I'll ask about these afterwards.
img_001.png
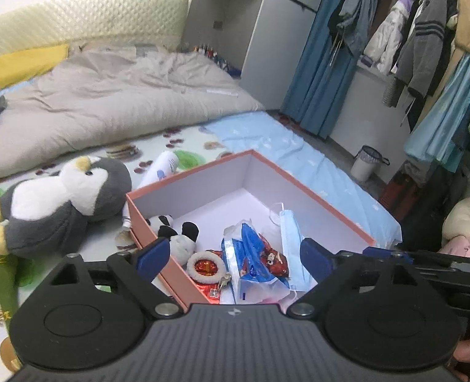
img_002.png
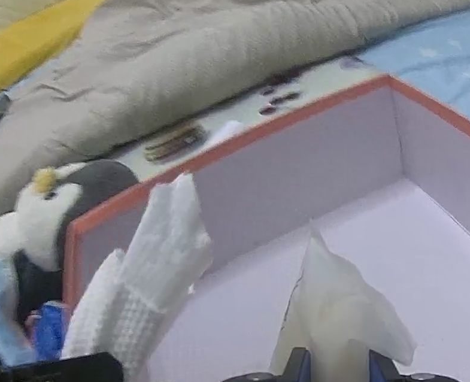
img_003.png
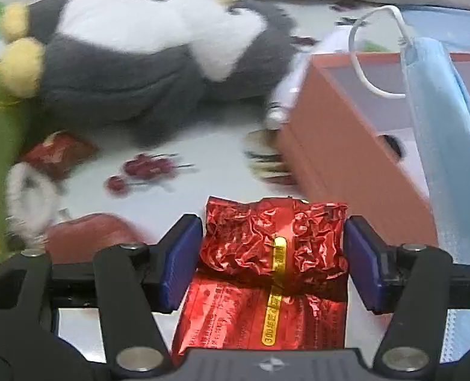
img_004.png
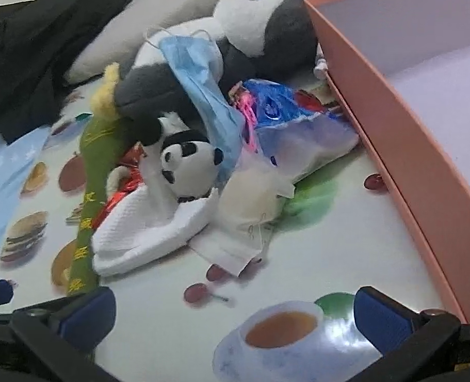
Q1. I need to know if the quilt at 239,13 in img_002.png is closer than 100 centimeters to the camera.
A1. Yep.

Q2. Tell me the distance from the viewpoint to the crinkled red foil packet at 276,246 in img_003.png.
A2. 14.7 centimeters.

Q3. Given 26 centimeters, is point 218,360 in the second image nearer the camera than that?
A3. Nope.

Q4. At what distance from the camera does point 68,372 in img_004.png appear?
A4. 6.1 centimeters.

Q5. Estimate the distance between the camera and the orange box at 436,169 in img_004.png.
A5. 16.6 centimeters.

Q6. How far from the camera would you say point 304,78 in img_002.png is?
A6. 66.8 centimeters.

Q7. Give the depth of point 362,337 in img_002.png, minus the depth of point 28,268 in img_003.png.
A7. 3.3 centimeters.

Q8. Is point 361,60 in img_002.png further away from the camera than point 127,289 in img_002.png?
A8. Yep.

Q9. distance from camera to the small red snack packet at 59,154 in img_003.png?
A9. 38.5 centimeters.

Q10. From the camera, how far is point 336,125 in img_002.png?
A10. 38.4 centimeters.

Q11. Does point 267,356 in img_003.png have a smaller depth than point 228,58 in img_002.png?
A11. Yep.

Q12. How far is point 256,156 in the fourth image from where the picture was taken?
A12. 34.0 centimeters.

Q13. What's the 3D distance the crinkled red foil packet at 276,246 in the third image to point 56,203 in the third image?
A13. 29.3 centimeters.

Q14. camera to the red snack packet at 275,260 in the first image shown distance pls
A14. 38.0 centimeters.

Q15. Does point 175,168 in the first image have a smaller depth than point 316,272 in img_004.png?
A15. Nope.

